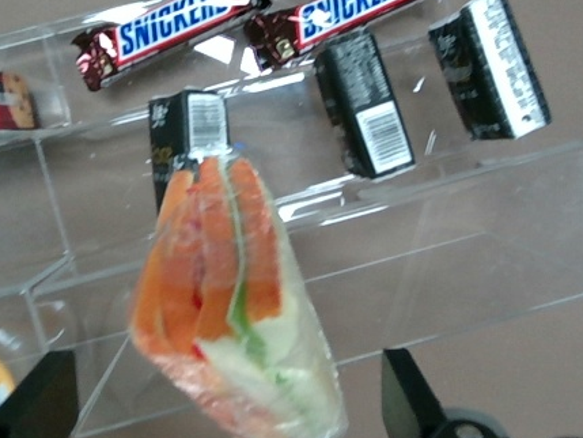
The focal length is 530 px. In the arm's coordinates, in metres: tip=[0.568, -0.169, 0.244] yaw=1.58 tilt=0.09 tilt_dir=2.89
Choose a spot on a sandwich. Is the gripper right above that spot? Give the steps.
Sandwich: pixel (227, 305)
Spot straight below the gripper: (234, 352)
Error right in the picture ≈ -0.002 m
Error up in the picture ≈ 0.014 m
Picture right, in the arm's axes = (cos(yaw), sin(yaw)) = (cos(1.58), sin(1.58)) = (-0.009, 1.000)
Picture up, in the arm's axes = (-sin(yaw), cos(yaw)) = (-1.000, -0.009)
Move = error right · picture right + error up · picture up = -0.002 · (-0.009, 1.000) + 0.014 · (-1.000, -0.009) = (-0.014, -0.002) m
Target = tip + move = (0.568, -0.169) + (-0.014, -0.002) = (0.554, -0.171) m
Distance to move = √((-0.014)² + (-0.002)²) = 0.014 m
Lined up (within 0.02 m)? 0.014 < 0.02, so yes
